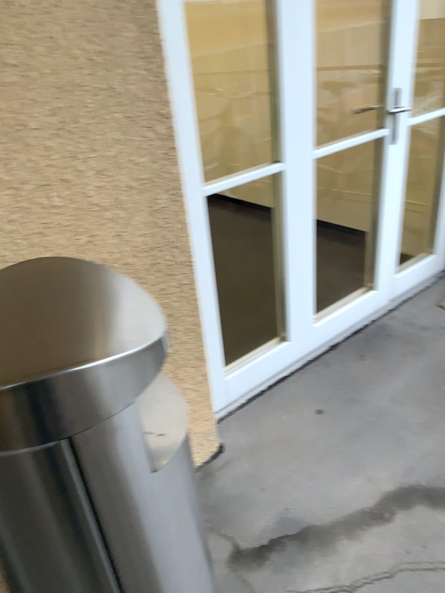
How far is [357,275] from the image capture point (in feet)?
9.75

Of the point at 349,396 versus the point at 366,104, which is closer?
the point at 349,396

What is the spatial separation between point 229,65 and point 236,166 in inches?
31.3

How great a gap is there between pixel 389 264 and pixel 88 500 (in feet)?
6.79

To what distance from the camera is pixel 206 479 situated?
1729 mm

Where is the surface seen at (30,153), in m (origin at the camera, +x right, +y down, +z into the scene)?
(-0.42, -0.30, 1.08)

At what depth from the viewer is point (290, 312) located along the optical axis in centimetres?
208

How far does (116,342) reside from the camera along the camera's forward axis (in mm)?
673

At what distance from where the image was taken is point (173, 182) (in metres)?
1.34

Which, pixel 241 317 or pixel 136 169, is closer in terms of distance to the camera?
pixel 136 169

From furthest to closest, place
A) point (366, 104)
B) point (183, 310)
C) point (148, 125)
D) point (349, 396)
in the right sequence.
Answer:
point (366, 104) → point (349, 396) → point (183, 310) → point (148, 125)

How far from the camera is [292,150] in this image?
69.7 inches

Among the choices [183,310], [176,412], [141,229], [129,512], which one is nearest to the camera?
[129,512]

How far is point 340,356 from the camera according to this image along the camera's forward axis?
89.1 inches

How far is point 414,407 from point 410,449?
0.73 ft

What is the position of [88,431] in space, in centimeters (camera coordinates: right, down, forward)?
(-18, 19, 66)

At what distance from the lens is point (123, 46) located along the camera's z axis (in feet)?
3.69

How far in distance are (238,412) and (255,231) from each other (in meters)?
2.01

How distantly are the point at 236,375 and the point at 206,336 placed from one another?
0.40 metres

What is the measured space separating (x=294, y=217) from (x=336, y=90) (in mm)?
1782

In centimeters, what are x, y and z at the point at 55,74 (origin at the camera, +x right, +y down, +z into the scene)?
(-36, -47, 106)

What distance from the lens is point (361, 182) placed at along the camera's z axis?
3381 mm

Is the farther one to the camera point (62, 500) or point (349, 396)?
point (349, 396)
